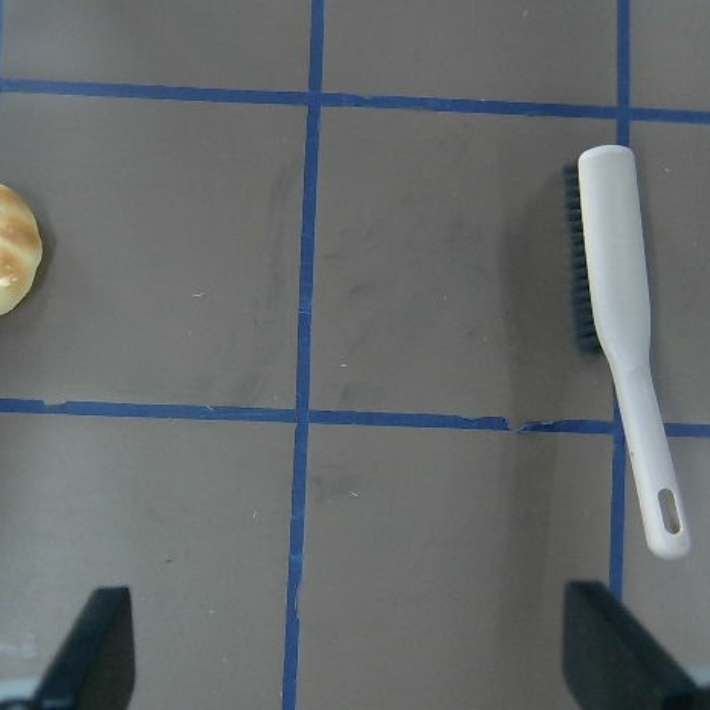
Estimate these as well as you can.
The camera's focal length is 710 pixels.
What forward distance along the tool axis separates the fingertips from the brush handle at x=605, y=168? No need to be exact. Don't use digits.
Three hundred forty-three millimetres.
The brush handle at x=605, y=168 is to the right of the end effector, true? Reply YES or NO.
YES.
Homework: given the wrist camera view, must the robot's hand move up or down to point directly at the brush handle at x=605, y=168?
Up.
